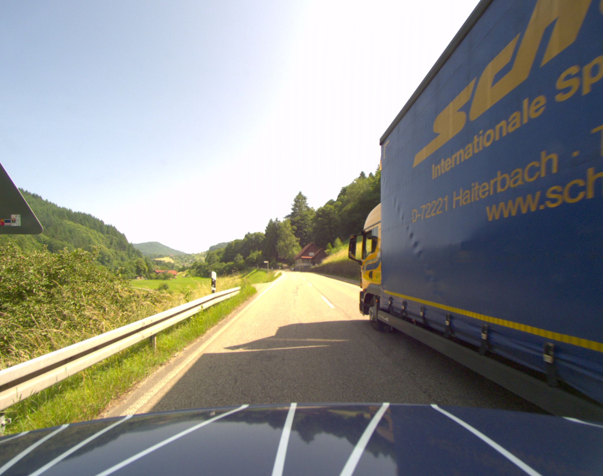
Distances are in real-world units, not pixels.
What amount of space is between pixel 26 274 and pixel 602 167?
31.0ft

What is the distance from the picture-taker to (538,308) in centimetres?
191

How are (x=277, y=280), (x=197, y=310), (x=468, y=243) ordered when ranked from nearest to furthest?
(x=468, y=243) < (x=197, y=310) < (x=277, y=280)

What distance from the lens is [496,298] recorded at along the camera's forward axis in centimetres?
230

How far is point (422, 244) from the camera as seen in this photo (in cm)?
362

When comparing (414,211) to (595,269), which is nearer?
(595,269)

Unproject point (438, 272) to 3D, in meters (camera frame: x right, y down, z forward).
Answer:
(1.60, 0.42, 3.23)

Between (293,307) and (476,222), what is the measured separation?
347 inches

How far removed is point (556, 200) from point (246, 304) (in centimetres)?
1080

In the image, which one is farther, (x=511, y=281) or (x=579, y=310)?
(x=511, y=281)

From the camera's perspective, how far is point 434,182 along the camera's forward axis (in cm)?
345

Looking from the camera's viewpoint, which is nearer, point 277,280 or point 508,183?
point 508,183

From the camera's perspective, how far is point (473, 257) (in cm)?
262

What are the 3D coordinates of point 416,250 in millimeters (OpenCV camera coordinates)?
(1566, 187, 3795)

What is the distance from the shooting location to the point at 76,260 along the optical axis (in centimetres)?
691

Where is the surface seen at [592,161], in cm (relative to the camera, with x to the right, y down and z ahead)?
(166, -42, 167)

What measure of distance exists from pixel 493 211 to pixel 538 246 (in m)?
0.55

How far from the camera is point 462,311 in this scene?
2736 millimetres

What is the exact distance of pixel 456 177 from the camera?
9.88 feet

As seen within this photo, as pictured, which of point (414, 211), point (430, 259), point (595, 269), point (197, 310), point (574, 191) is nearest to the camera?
point (595, 269)

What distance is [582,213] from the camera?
5.55 ft

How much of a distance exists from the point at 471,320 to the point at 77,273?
26.4 ft

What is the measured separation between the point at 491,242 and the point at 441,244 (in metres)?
0.80
